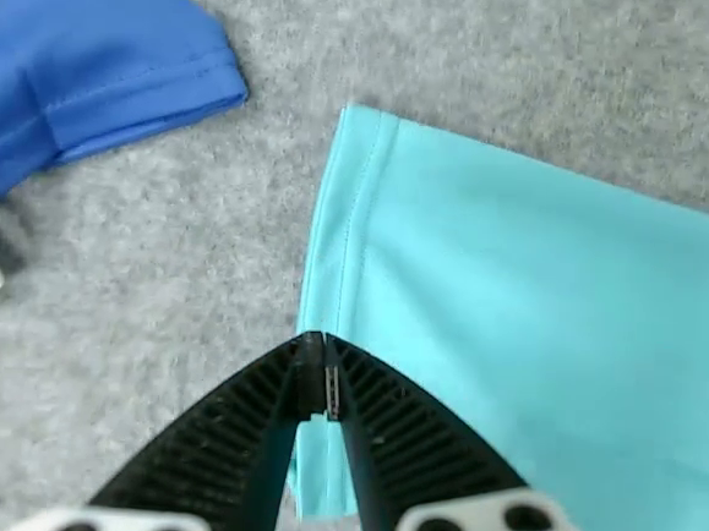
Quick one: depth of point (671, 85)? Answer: Estimated at 20.1 cm.
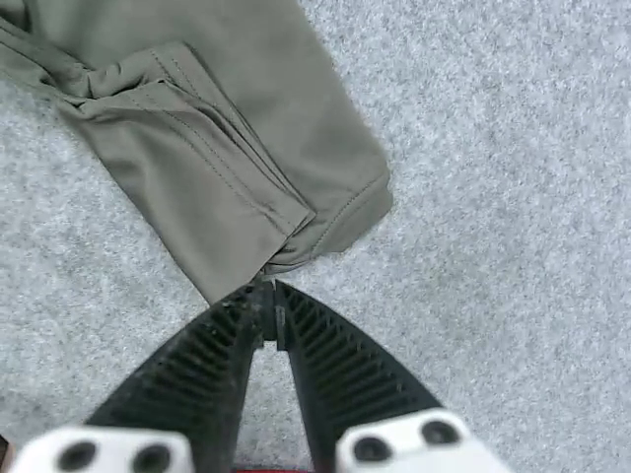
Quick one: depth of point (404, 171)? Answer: Estimated at 29.0 cm.
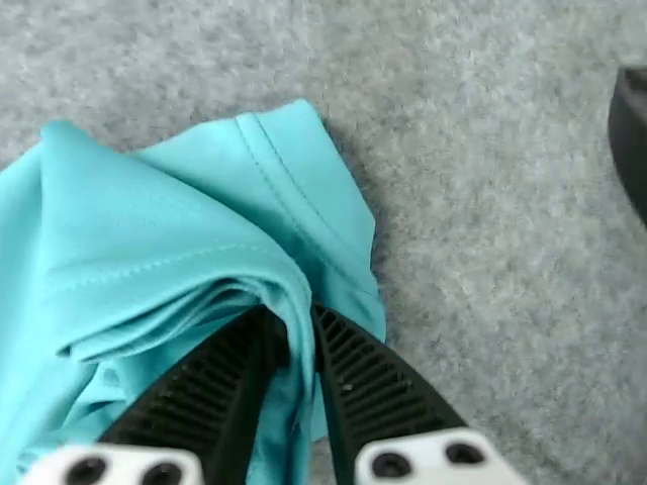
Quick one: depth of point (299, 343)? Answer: Estimated at 12.1 cm.
